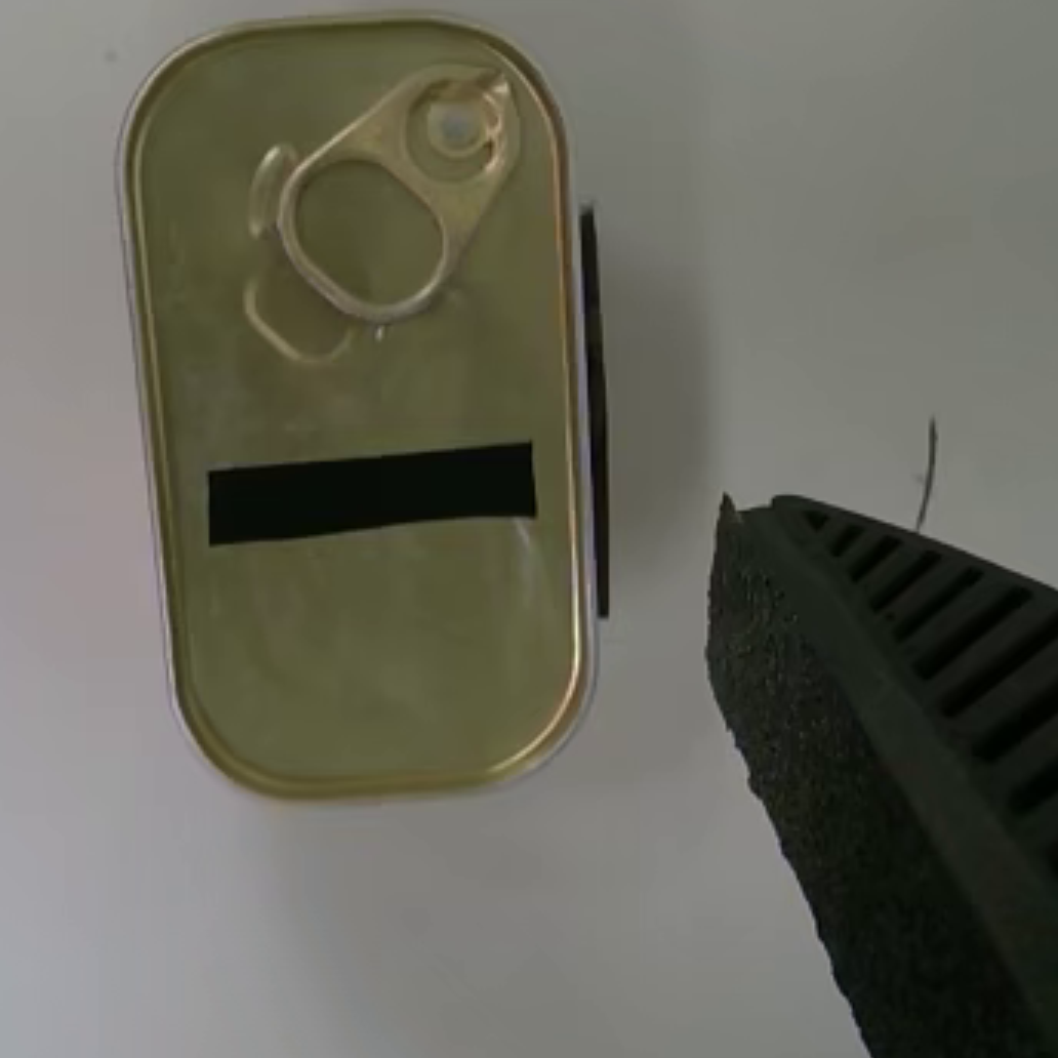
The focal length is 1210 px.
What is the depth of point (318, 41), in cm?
15.1
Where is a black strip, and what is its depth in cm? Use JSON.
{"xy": [302, 499], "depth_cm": 15.9}
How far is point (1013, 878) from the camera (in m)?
0.07
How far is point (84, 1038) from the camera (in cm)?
22.3
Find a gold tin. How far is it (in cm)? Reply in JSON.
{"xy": [342, 186], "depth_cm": 15.3}
